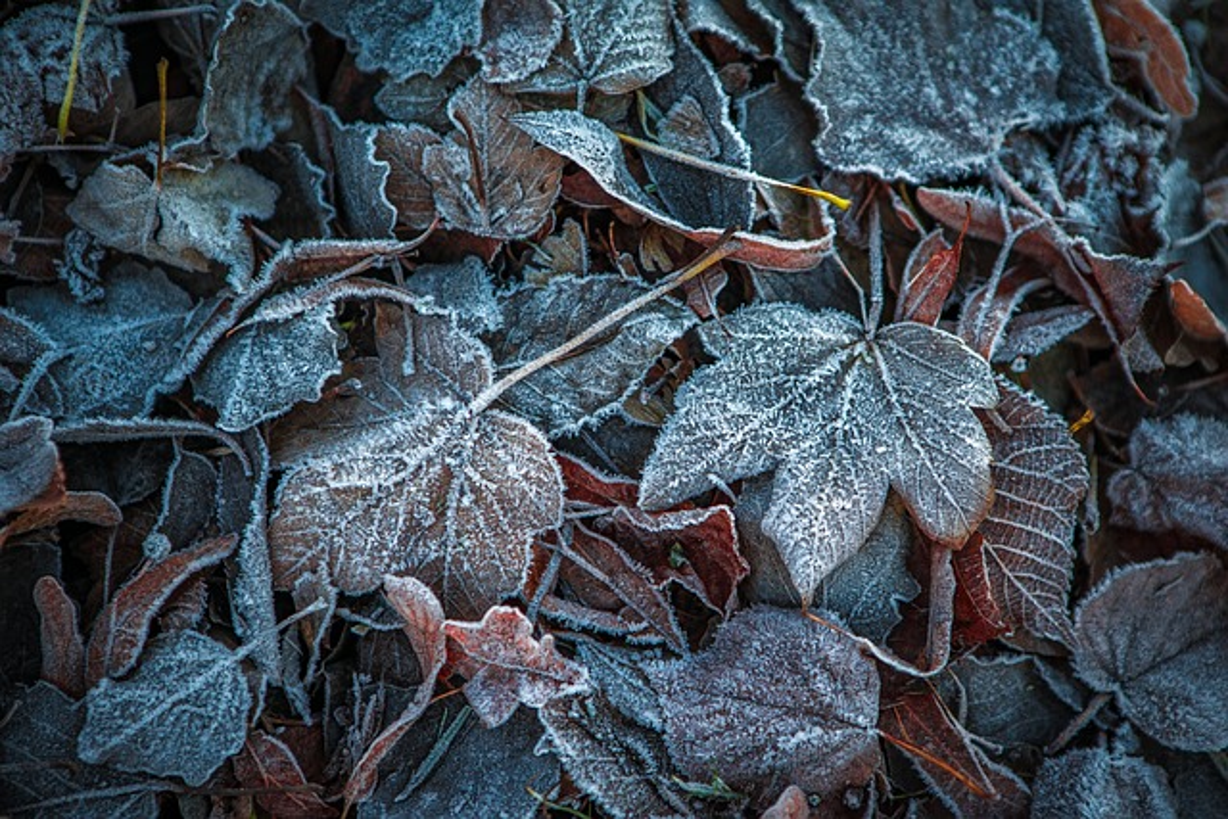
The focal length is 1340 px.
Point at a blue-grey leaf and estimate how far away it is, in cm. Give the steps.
Position in the image: (112, 340)
Opposite edges: (50, 367), (194, 313)
Size in pixels = √((194 - 50)² + (367 - 313)²) = 154 px
Real size ≈ 4.1 cm
Depth = focal length × real size / size in pixels = 1340 × 4.1 / 154 = 35.7 cm
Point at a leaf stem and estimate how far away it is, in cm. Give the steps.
Position in the image: (607, 321)
Opposite edges: (469, 409), (735, 240)
Size in pixels = √((735 - 469)² + (409 - 240)²) = 315 px
Real size ≈ 8.2 cm
Depth = focal length × real size / size in pixels = 1340 × 8.2 / 315 = 34.9 cm
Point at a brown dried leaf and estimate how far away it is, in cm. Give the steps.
Position in the image: (411, 474)
Opposite edges: (277, 497), (549, 451)
Size in pixels = √((549 - 277)² + (497 - 451)²) = 276 px
Real size ≈ 6.9 cm
Depth = focal length × real size / size in pixels = 1340 × 6.9 / 276 = 33.5 cm
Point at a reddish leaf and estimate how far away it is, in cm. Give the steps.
Position in the image: (428, 662)
Opposite edges: (365, 798), (428, 587)
Size in pixels = √((428 - 365)² + (798 - 587)²) = 220 px
Real size ≈ 5.4 cm
Depth = focal length × real size / size in pixels = 1340 × 5.4 / 220 = 32.9 cm
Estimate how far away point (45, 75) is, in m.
0.354
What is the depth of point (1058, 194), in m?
0.381
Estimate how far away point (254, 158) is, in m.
0.371
